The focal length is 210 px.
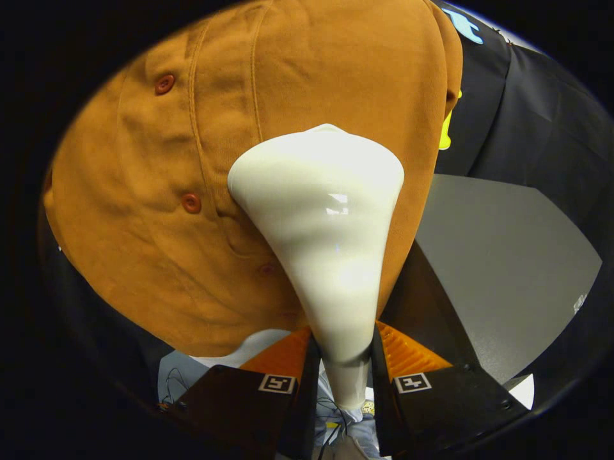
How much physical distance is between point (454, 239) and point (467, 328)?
0.121 metres

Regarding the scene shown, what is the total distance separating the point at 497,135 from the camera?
0.531 meters

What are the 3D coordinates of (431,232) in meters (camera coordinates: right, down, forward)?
(0.137, 0.002, 0.204)

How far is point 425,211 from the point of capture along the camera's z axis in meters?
0.232

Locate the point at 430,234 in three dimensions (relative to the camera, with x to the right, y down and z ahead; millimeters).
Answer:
(135, 4, 202)

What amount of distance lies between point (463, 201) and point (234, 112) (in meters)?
0.319

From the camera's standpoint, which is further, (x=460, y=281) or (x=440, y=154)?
(x=440, y=154)

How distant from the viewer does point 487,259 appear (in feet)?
0.551

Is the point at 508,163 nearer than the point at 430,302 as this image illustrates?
No

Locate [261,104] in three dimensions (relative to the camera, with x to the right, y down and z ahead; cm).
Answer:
(-2.9, -7.9, 9.5)

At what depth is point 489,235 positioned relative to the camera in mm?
194

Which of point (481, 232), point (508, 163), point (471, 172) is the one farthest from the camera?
point (471, 172)

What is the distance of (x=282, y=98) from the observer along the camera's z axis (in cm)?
9.4

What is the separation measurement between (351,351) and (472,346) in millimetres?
110

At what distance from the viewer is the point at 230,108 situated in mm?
92

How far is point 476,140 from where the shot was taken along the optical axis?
589 mm

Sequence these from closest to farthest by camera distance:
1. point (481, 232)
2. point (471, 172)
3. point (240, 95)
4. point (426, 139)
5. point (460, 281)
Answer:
point (240, 95) → point (426, 139) → point (460, 281) → point (481, 232) → point (471, 172)

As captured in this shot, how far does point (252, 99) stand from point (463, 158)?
933 mm

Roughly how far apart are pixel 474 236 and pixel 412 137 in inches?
6.83

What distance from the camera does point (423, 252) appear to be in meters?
0.182

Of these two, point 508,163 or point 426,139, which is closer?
point 426,139

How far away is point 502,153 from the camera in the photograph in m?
0.551

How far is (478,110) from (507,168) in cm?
33.9
